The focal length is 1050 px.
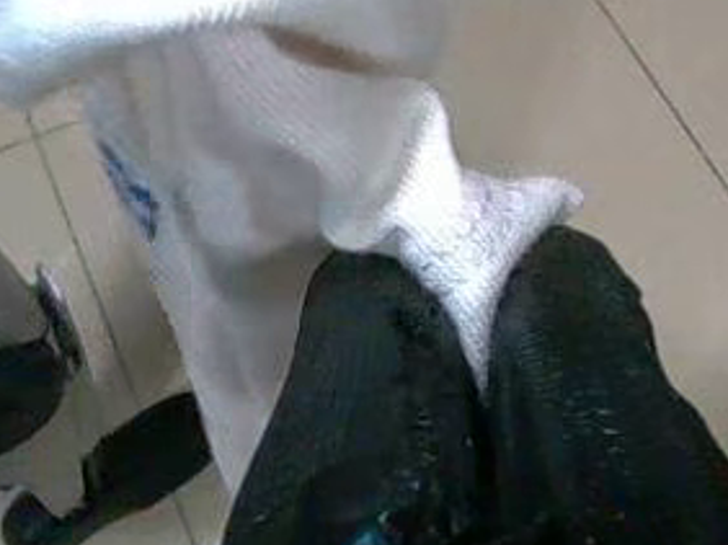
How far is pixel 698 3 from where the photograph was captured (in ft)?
3.182

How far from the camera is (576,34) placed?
96.3 centimetres

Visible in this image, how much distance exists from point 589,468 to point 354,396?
0.051ft

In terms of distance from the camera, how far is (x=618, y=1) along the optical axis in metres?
0.973

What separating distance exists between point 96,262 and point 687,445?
35.15 inches

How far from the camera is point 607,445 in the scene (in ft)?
0.209

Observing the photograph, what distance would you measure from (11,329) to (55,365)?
0.135 ft

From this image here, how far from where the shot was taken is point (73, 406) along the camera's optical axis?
60.2cm

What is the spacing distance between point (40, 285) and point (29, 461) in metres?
0.098

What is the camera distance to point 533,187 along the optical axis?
84 mm

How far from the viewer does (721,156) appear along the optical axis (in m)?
0.916

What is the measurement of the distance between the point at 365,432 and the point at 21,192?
942mm

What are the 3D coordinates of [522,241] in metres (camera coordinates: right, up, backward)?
(0.012, 0.003, -0.080)

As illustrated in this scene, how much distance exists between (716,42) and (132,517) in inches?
26.52

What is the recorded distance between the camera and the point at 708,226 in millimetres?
895

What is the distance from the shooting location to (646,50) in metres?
0.953

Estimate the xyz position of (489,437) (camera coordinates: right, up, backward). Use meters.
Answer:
(0.009, -0.011, -0.071)

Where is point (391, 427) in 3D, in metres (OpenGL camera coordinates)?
(0.002, -0.009, -0.065)
